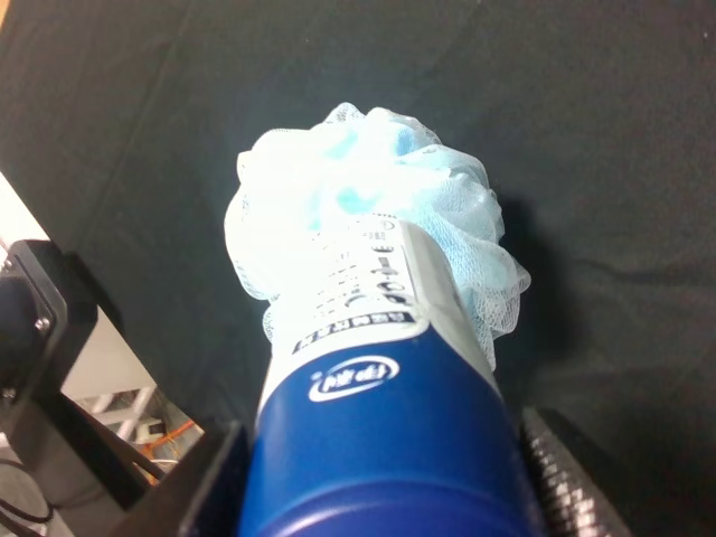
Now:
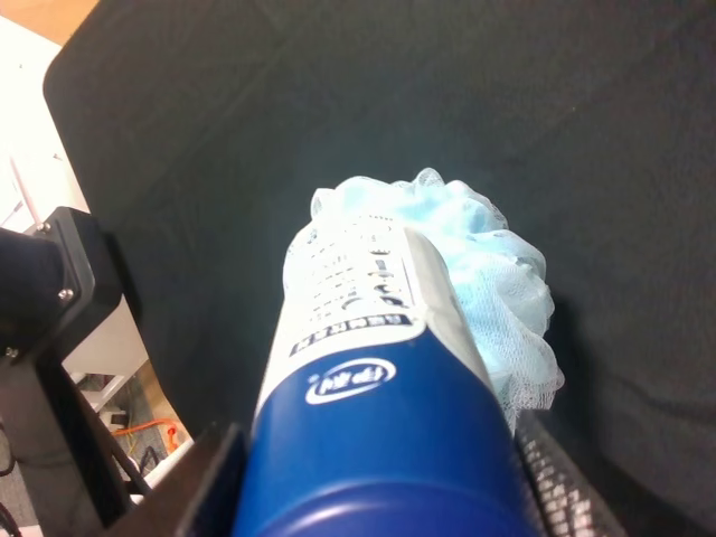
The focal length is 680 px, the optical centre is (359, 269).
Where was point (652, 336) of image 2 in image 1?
[608, 210]
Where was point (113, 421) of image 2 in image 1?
[151, 431]
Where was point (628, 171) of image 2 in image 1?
[545, 52]
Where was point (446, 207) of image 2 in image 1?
[370, 137]
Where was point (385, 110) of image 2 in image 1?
[297, 56]
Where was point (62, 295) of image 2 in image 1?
[38, 326]
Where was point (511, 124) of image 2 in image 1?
[422, 36]
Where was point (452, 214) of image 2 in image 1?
[377, 142]
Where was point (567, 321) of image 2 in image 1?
[521, 219]
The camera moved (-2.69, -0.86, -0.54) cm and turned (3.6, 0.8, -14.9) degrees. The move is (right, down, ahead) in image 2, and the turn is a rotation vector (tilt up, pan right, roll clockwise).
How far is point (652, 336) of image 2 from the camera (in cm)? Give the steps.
Same point in image 1: (608, 210)
Lens distortion: small
Corrected for the turn = (608, 210) rotated by (-3.6, -0.8, 14.9) degrees = (599, 317)
Disparity in x = 599 − 652 = -53 px
Pixels from centre = 599 − 359 = 240 px
Depth = (focal length × move right − pixels from centre × move ahead) / disparity = (680 × (-2.69) − 240 × (-0.54)) / (-53) = (-1829.2 − (-129.6)) / (-53) = -1699.6 / (-53) = 32.1 cm
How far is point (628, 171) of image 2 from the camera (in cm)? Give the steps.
Same point in image 1: (545, 52)
Lens distortion: small
Corrected for the turn = (545, 52) rotated by (-3.6, -0.8, 14.9) degrees = (575, 151)
Disparity in x = 575 − 628 = -53 px
Pixels from centre = 575 − 359 = 216 px
Depth = (focal length × move right − pixels from centre × move ahead) / disparity = (680 × (-2.69) − 216 × (-0.54)) / (-53) = (-1829.2 − (-116.64)) / (-53) = -1712.56 / (-53) = 32.3 cm
